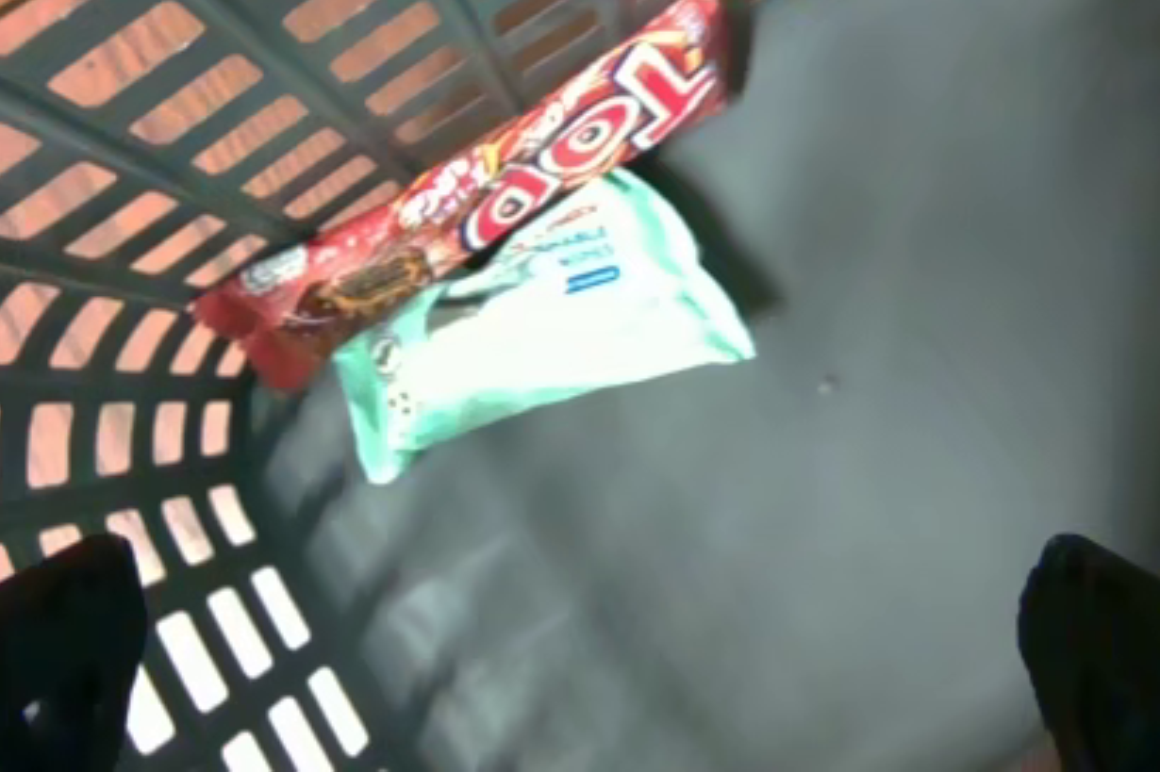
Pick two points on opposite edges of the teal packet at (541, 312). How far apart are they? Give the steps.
Actual size ≈ 11.7 cm
Edges: (341, 381), (697, 259)
Size in the image = √((697 − 341)² + (381 − 259)²) = 376 px
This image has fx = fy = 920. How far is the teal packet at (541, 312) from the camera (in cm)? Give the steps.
Distance from the camera = focal length × actual size ÷ size in the image = 920 × 11.7 ÷ 376 = 28.6 cm
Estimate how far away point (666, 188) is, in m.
0.303
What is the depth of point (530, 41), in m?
0.228
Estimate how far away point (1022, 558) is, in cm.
27.7
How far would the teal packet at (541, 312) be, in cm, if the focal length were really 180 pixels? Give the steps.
Distance from the camera = focal length × actual size ÷ size in the image = 180 × 11.7 ÷ 376 = 5.6 cm
